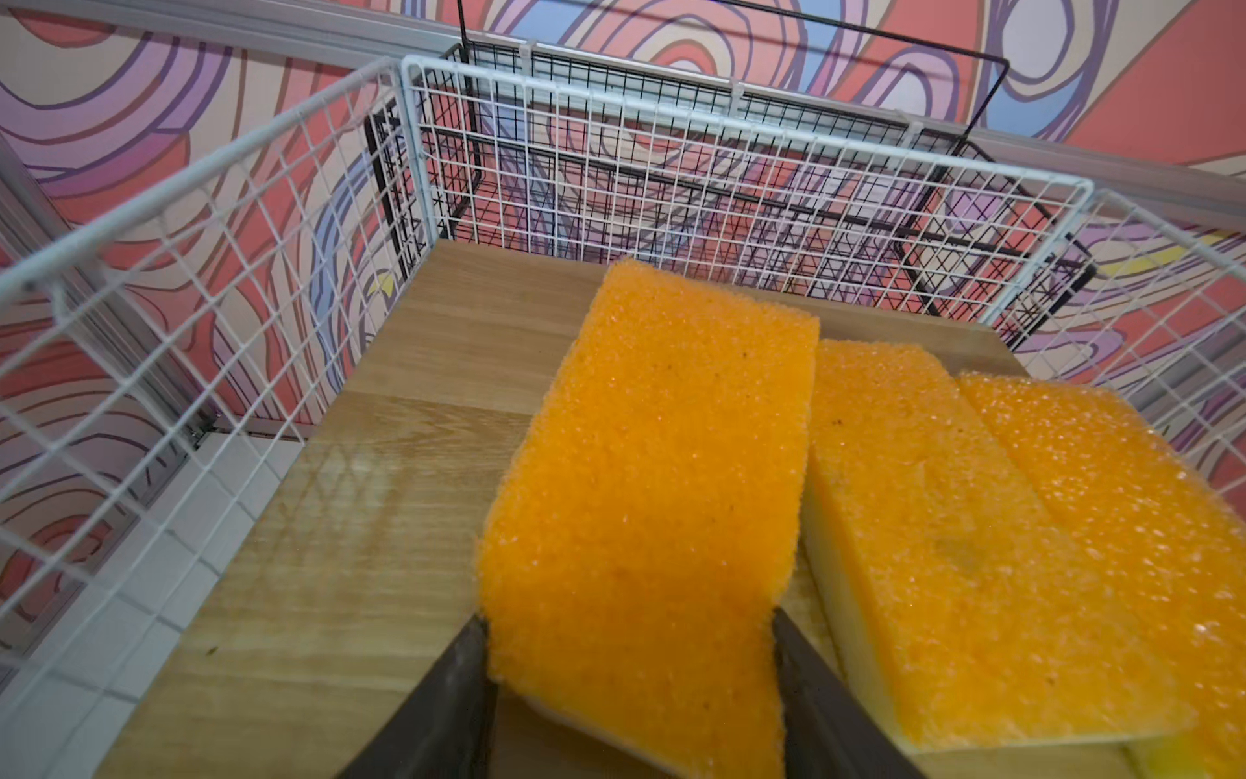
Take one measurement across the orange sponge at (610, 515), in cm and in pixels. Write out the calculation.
True span ≈ 6.4 cm
Opposite edges: (493, 505), (798, 531)
Span in the image = √((798 − 493)² + (531 − 505)²) = 306 px
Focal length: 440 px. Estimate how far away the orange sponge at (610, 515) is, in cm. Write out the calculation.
Distance from the camera = focal length × true span ÷ span in the image = 440 × 6.4 ÷ 306 = 9.2 cm
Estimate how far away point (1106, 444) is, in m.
0.146
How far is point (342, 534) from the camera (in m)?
0.114
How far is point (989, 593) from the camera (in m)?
0.099
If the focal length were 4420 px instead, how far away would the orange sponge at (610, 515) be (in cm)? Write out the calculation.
Distance from the camera = focal length × true span ÷ span in the image = 4420 × 6.4 ÷ 306 = 92.4 cm
